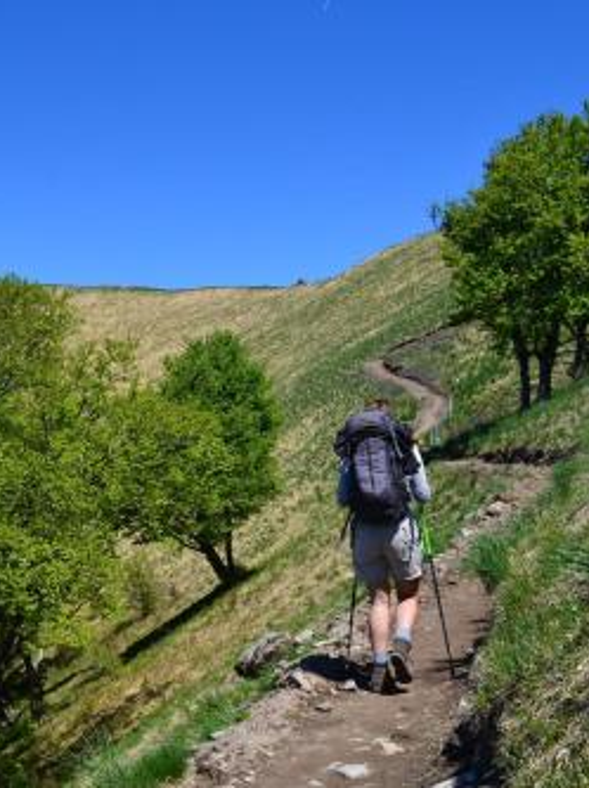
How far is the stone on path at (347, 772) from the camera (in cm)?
802.7
